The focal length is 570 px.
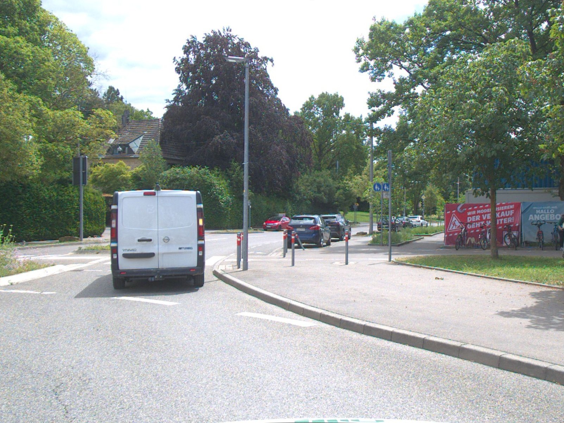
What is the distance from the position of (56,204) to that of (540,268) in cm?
2860

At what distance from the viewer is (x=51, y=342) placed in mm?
6972

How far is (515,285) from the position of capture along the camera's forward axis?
10.3m

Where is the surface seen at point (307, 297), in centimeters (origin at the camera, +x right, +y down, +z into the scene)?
(42, 135, 936)

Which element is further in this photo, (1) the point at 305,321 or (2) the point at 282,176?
(2) the point at 282,176

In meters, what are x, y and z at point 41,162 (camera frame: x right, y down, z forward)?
(-13.02, -2.54, 31.53)

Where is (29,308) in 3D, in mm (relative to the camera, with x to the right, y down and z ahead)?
(-4070, 1501, 9411)

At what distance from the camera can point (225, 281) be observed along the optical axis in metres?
13.1

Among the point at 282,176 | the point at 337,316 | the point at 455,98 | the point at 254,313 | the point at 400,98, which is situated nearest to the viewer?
the point at 337,316

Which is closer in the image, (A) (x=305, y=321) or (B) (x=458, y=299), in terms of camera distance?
(A) (x=305, y=321)

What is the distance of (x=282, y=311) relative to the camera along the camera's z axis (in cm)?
891

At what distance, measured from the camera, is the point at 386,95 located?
29661mm

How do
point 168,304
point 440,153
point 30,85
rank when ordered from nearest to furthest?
point 168,304 → point 440,153 → point 30,85

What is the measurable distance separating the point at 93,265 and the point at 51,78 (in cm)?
1881

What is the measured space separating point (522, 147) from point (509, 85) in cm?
227

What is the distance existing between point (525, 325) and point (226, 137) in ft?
183

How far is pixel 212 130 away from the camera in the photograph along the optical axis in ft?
194

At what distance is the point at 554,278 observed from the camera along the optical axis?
10986 millimetres

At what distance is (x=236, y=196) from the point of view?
58085 millimetres

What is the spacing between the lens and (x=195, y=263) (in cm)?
1147

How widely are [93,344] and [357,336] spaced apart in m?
3.18

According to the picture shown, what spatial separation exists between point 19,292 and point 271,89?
204ft

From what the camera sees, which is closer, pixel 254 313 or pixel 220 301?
pixel 254 313
